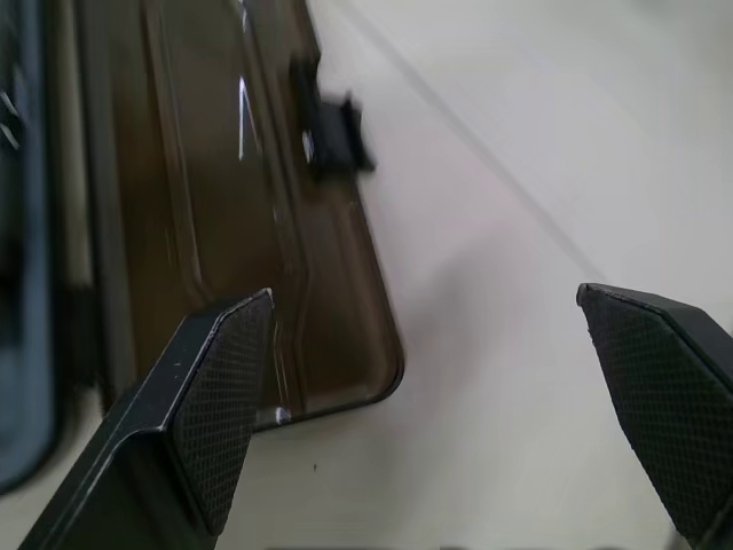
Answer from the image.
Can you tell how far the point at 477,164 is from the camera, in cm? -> 20.9 centimeters
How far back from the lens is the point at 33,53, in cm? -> 13.1 centimeters
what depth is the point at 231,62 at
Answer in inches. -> 6.8 inches
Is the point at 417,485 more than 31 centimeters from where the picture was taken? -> no
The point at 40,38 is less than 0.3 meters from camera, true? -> yes
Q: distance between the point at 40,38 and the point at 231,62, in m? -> 0.061 meters
